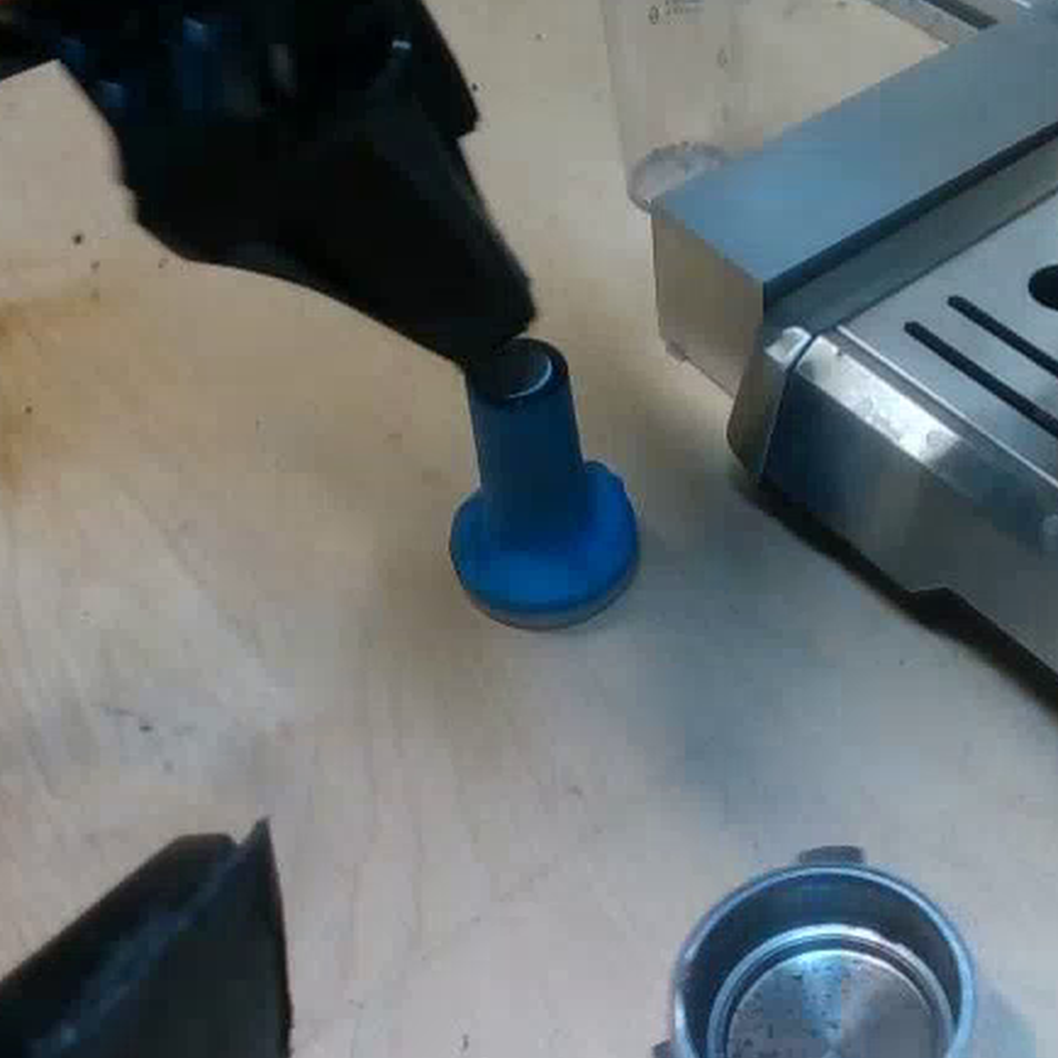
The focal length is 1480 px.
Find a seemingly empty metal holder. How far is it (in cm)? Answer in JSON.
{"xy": [825, 1015], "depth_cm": 30.2}
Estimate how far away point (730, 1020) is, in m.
0.303
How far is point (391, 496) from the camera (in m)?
0.430
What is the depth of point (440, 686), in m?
0.385
